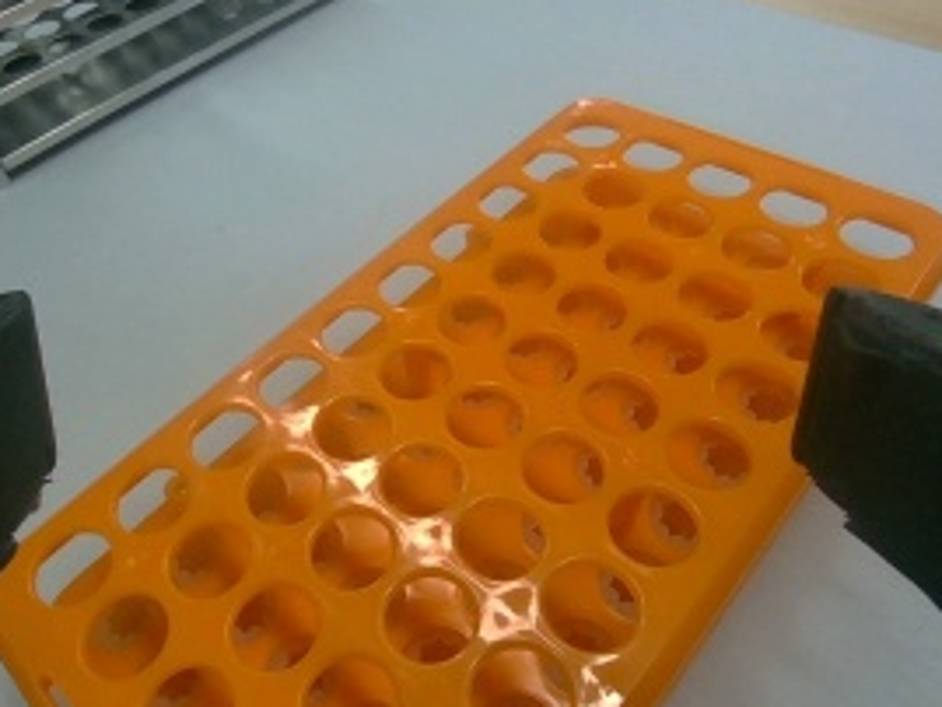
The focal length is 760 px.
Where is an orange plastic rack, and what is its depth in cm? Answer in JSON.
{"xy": [425, 540], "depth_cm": 16.2}
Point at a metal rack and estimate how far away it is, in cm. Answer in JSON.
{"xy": [36, 29], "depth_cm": 35.9}
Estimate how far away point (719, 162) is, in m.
0.23
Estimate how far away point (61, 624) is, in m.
0.16
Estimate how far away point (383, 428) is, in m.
0.19
